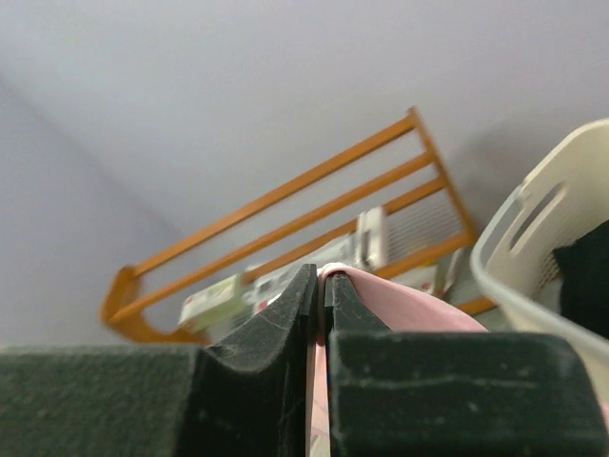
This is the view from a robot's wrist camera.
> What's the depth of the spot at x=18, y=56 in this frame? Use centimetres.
75.7 cm
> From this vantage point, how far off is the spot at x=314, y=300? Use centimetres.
11.4 cm
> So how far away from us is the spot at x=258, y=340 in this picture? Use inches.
3.3 in
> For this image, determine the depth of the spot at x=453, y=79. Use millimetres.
543 mm
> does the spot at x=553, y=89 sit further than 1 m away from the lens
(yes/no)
No
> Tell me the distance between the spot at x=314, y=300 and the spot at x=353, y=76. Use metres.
0.534 m
